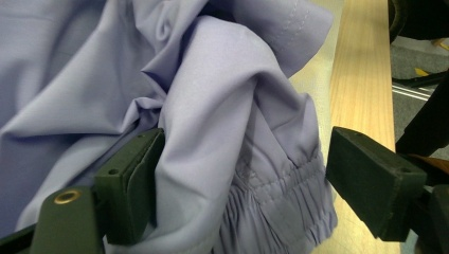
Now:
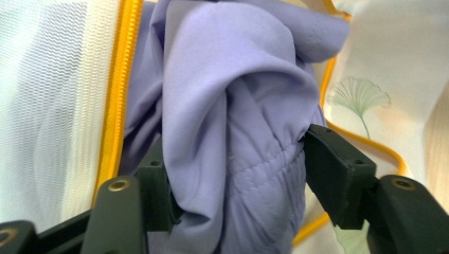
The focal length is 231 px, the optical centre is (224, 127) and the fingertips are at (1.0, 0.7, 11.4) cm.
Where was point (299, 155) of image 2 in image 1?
[153, 84]
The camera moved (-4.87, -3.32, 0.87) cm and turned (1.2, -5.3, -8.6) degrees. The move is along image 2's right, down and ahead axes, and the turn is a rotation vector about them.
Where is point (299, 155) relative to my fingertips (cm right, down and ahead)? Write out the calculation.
Same point in image 1: (153, 84)
Lens distortion: small
Corrected for the turn = (153, 84) rotated by (-1.2, 5.3, 8.6) degrees = (183, 82)
Disparity in x = 183 − 299 = -116 px
Pixels from centre = 183 − 224 = -41 px
Depth = (focal length × move right − pixels from centre × move ahead) / disparity = (231 × (-4.87) − (-41) × 0.87) / (-116) = (-1124.97 − (-35.67)) / (-116) = -1089.3 / (-116) = 9.4 cm
Right of the camera = (x − centre x) × depth / focal length = (299 − 224) × 9.4 / 231 = 3.1 cm
Down from the camera = (y − centre y) × depth / focal length = (155 − 127) × 9.4 / 231 = 1.1 cm
Offset = (right, down, depth) − fingertips = (3.1, 1.1, 9.4) − (1.0, 0.7, 11.4) = (2.1, 0.4, -2.0) cm
Between the fingers? maybe
